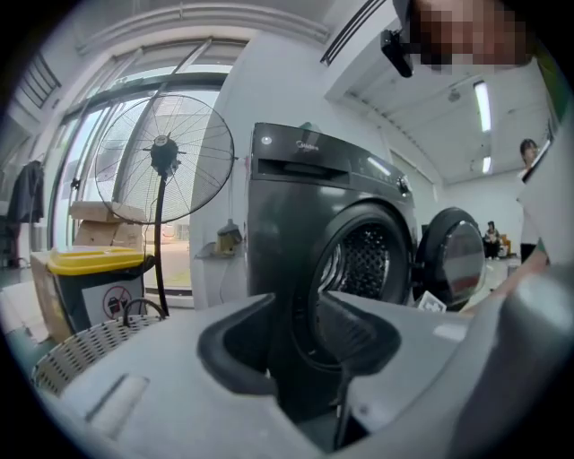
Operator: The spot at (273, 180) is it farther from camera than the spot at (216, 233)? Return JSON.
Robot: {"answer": false}
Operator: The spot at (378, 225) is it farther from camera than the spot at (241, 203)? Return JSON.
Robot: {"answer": false}
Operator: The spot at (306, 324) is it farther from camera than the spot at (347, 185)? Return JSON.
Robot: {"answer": false}
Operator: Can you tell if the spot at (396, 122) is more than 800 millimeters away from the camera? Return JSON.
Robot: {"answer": true}
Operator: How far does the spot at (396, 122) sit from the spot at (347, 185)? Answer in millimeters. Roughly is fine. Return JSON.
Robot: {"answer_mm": 2955}
